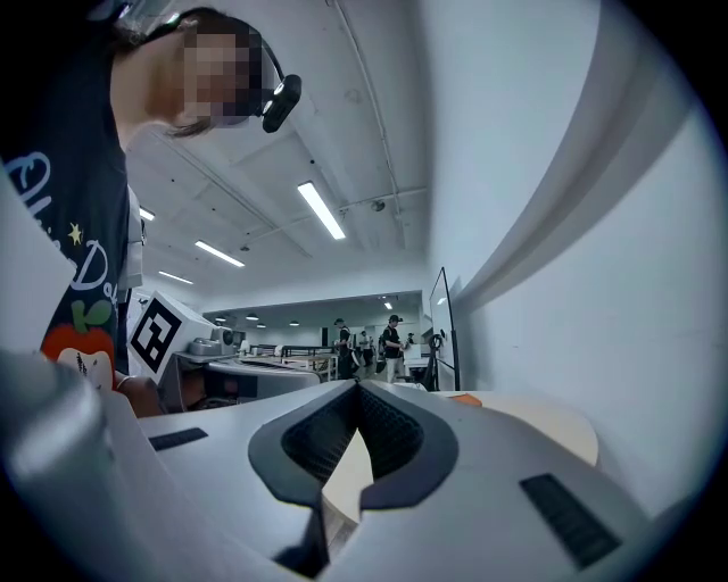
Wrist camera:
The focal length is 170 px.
How distant is the spot at column 497, row 263 from the spot at column 271, row 299?
A: 251 cm
B: 476 cm
C: 903 cm
=> B
Checking: how far is the spot at column 428, row 226 from my camera right now?
A: 257 cm
B: 152 cm
=> A
Please compute the straight-line distance between the spot at column 448, row 339 and the spot at column 488, row 282.
A: 60 cm
B: 32 cm
C: 111 cm
D: 205 cm
=> A
Determine whether the spot at column 497, row 263 or the spot at column 488, row 282 is closer to the camera.
A: the spot at column 488, row 282
B: the spot at column 497, row 263
=> B
What distance is there between the spot at column 428, row 226 and the spot at column 421, row 274?
A: 1108 cm
B: 117 cm
C: 524 cm
D: 248 cm
=> B
So is the spot at column 448, row 339 further from the camera than 68 cm, would you say?
A: Yes
B: No
=> A
